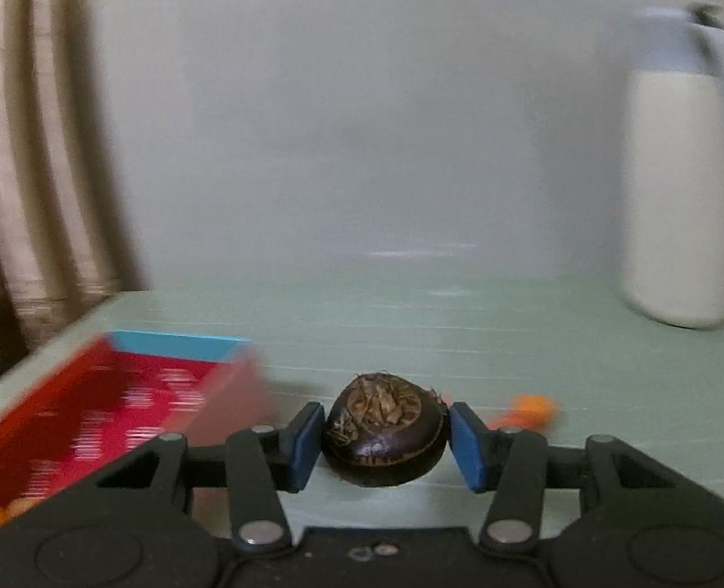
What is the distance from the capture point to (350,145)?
1.527 feet

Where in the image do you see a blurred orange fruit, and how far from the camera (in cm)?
[534,409], 21.9 cm

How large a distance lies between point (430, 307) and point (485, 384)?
130mm

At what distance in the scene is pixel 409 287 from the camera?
1.448 ft

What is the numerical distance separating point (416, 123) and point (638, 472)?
0.424 m

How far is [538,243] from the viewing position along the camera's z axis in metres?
0.431

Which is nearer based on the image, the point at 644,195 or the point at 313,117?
the point at 644,195

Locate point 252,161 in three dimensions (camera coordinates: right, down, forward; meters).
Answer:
(-0.143, -0.173, 0.517)

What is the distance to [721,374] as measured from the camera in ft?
0.711

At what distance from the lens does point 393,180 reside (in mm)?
463

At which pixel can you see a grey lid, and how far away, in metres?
[666,43], 0.212 metres

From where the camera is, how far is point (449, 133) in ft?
1.378

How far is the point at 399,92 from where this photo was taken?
42.0 cm

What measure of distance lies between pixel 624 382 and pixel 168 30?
0.687m

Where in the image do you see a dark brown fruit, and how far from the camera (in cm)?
(385, 429), 11.4 cm

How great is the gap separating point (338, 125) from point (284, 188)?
0.356 ft

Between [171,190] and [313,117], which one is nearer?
[313,117]

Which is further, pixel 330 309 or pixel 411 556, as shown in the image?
pixel 330 309

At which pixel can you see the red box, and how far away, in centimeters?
[115,403], 31.2 centimeters

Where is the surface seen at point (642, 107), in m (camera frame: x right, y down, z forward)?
(0.217, -0.151, 0.254)

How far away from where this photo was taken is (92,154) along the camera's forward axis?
597 mm
